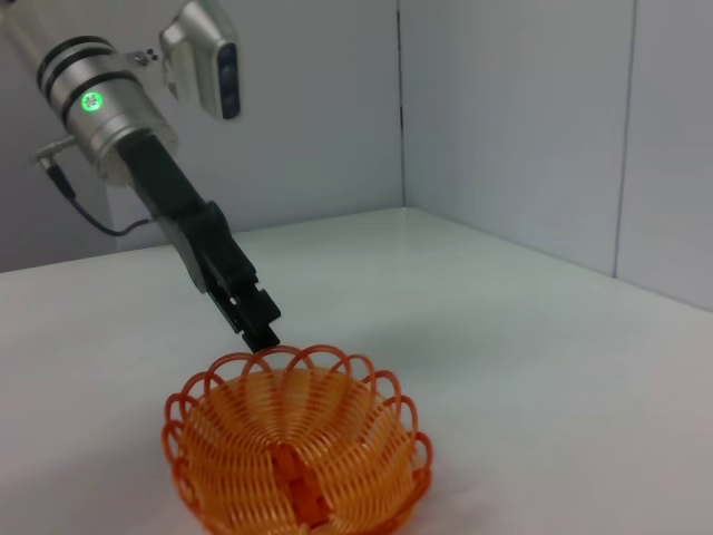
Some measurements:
(1) If I'm looking through this camera, how far away is pixel (35, 480)?
Solution: 37.1 centimeters
(2) Along the viewing direction, how far away is pixel (81, 232)?
Solution: 96.9 centimeters
(3) In this image, which is closer: pixel (159, 241) or pixel (58, 323)?
Solution: pixel (58, 323)
(4) Quick one: pixel (589, 136) or pixel (8, 140), which is farther out from the camera?
Solution: pixel (8, 140)
(5) Determine the distance from pixel (589, 136) to pixel (58, 323).
Solution: 50.7 centimeters
(6) Please report the distance between the lens and pixel (617, 280).
Solution: 62.6 centimeters
(7) Length of the straight line joining pixel (159, 241) and pixel (617, 280)?
Solution: 54.3 centimeters
